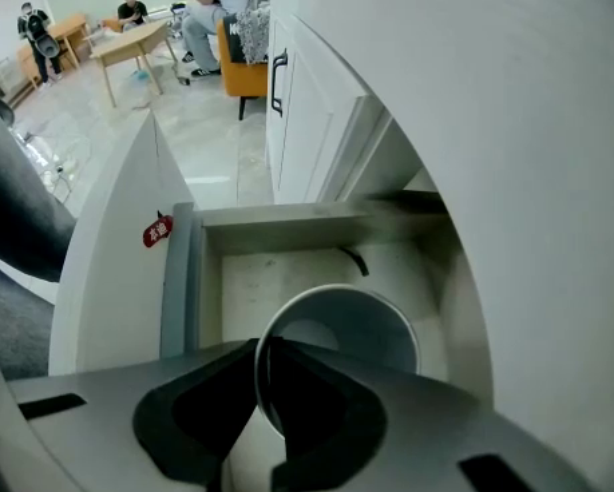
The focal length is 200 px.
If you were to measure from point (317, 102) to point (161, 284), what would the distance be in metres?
0.196

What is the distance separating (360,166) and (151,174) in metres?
0.134

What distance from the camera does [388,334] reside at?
121mm

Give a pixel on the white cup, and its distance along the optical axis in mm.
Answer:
(355, 318), 129 mm

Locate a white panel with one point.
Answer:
(114, 278)

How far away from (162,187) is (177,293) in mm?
60

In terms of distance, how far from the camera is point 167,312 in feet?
0.277

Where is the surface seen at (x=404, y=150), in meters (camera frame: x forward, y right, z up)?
(0.126, 0.068, 0.063)

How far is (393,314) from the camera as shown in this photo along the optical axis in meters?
0.116

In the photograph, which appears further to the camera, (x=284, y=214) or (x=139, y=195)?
(x=284, y=214)

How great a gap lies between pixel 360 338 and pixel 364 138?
13.3 centimetres

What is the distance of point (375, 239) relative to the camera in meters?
0.191

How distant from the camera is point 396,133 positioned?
0.370ft

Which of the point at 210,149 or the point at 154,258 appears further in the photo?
the point at 210,149

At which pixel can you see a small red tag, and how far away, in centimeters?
[155, 231], 8.2 centimeters

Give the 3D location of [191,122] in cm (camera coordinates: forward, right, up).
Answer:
(93.0, -65.0, 73.7)

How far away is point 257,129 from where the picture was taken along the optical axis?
3.161 feet

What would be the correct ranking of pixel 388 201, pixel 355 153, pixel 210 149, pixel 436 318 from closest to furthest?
pixel 355 153
pixel 388 201
pixel 436 318
pixel 210 149

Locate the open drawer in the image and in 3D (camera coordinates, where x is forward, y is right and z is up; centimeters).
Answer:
[241,284], at (16.9, -5.7, -3.4)

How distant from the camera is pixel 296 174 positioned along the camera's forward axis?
29.2cm

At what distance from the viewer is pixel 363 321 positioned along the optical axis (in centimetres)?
12.8
